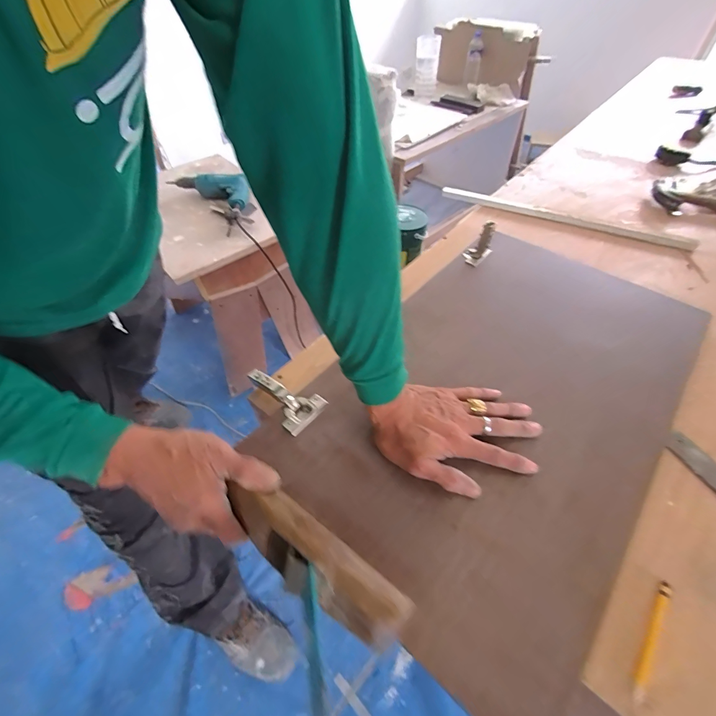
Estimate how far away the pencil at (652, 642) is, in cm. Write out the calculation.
Edge pixels: (666, 581), (634, 704)
Physical size across the line of sight ≈ 11.6 cm
Size in the image = √((666 − 634)² + (704 − 581)²) = 127 px
Focal length ≈ 360 px
Distance from the camera = focal length × physical size / size in the image = 360 × 11.6 / 127 = 32.9 cm
